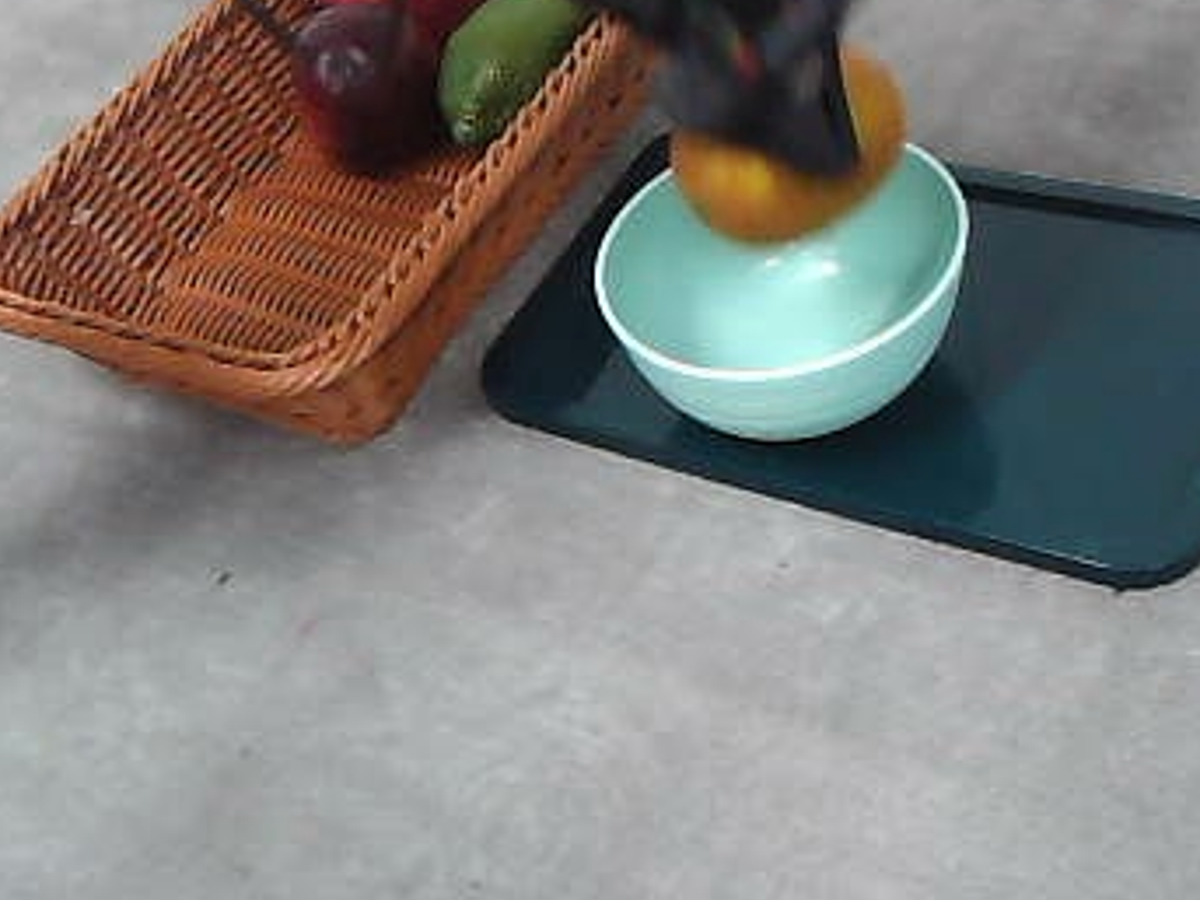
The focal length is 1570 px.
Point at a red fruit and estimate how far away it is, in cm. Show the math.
Position in the image: (362, 68)
Edge pixels: (300, 92), (432, 85)
Size in pixels = sqrt((432 - 300)^2 + (92 - 85)^2) = 132 px
Actual size ≈ 5.2 cm
Distance = focal length * actual size / size in pixels = 1570 * 5.2 / 132 = 61.8 cm
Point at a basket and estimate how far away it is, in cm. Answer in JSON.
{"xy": [190, 243], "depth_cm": 65.4}
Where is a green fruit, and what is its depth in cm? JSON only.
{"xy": [526, 26], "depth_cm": 61.0}
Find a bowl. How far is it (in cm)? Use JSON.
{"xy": [767, 341], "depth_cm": 54.4}
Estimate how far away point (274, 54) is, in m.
0.673
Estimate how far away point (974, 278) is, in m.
0.558
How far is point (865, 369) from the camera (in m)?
0.470
